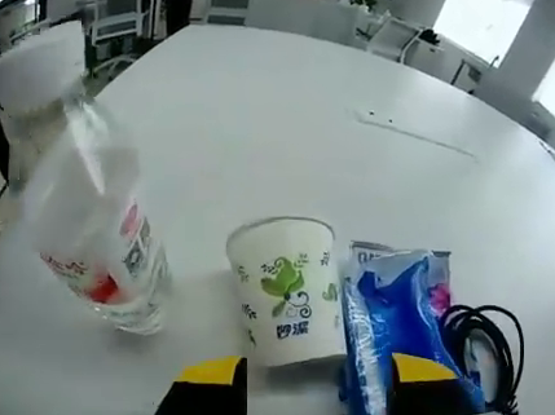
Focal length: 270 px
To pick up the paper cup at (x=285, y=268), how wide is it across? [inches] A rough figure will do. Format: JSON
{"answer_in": 2}
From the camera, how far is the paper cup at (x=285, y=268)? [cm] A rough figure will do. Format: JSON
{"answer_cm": 14}
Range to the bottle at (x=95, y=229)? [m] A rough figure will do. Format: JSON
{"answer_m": 0.07}
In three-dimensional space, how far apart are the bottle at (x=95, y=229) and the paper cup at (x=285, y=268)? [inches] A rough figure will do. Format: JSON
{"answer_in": 4}
